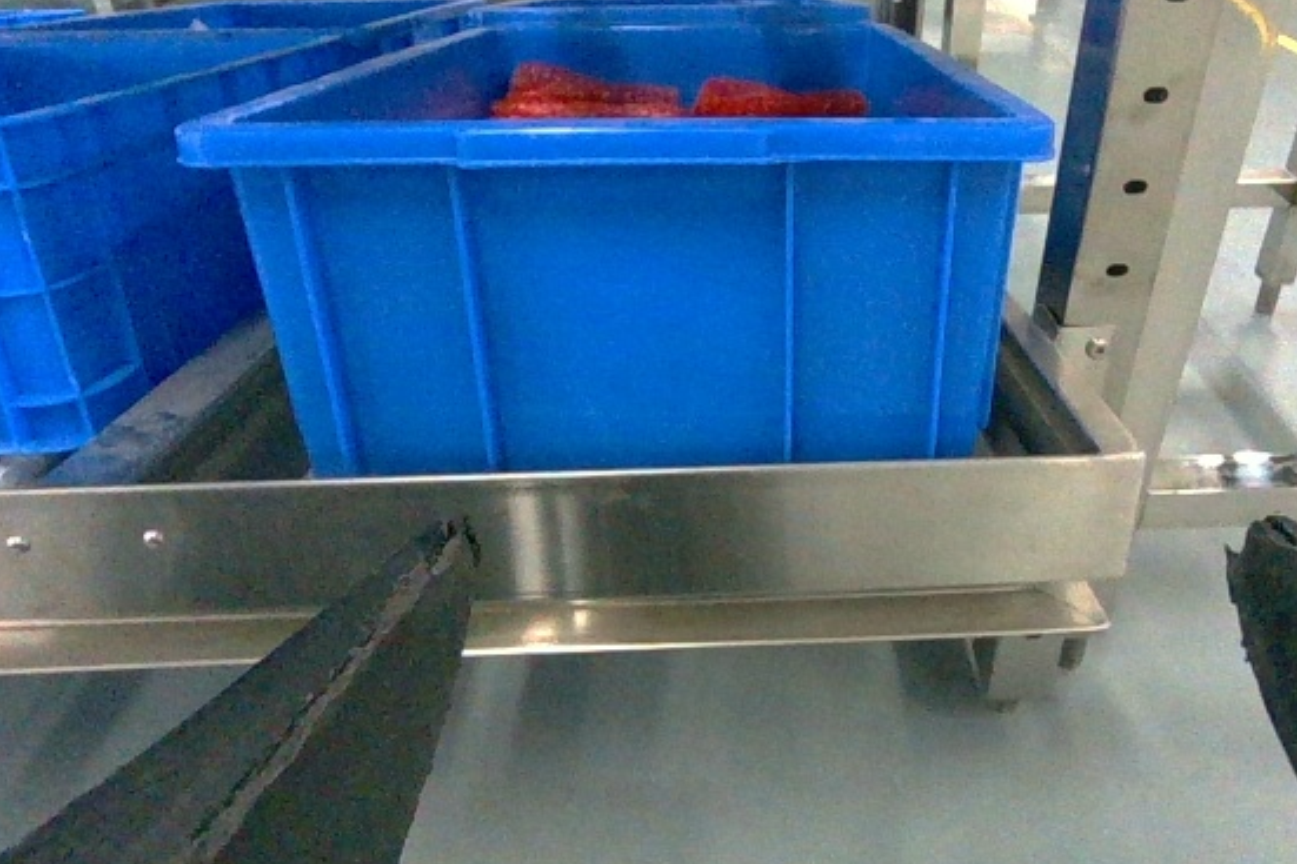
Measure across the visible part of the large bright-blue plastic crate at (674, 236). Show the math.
Real span ≈ 31.4 cm
Endpoints: (256, 250), (1013, 226)
Span in pixels = √((1013 − 256)² + (250 − 226)²) = 757 px
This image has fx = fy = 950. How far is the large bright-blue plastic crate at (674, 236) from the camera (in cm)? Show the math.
Depth = focal length × real span ÷ span in pixels = 950 × 31.4 ÷ 757 = 39.4 cm
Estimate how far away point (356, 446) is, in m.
0.427
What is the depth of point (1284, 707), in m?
0.093
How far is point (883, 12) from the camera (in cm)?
109.8
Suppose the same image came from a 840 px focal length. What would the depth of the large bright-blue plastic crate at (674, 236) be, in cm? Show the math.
Depth = focal length × real span ÷ span in pixels = 840 × 31.4 ÷ 757 = 34.8 cm
